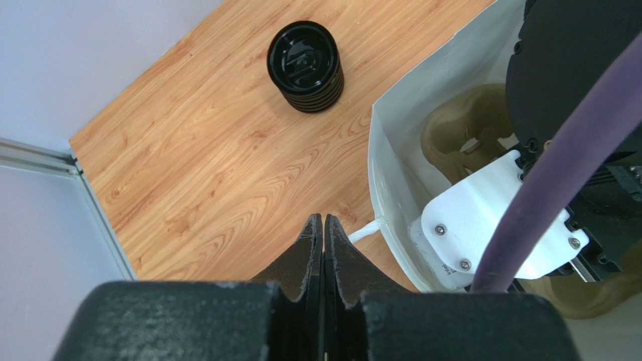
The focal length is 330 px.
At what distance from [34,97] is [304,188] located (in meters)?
0.437

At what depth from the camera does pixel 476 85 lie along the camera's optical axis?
0.288m

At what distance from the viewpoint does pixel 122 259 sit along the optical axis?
555mm

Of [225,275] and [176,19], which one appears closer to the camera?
[225,275]

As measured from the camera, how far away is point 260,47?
0.521 metres

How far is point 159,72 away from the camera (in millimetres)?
561

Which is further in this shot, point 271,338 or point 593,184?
point 593,184

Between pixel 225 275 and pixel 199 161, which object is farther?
pixel 199 161

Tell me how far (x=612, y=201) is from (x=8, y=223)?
0.664 m

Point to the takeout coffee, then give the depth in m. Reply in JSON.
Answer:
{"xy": [305, 66], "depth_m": 0.410}

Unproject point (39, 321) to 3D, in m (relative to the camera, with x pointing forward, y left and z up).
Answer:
(0.410, 0.363, -0.175)

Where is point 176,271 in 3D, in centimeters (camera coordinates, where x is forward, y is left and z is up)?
(49.2, 22.7, -13.3)

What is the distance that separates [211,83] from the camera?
53.2 cm

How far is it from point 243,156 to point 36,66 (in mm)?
316

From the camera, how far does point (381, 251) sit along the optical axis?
42.6 centimetres

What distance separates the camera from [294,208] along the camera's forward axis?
1.524 ft

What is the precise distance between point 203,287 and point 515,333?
3.1 cm

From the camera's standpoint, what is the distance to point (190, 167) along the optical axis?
0.516m
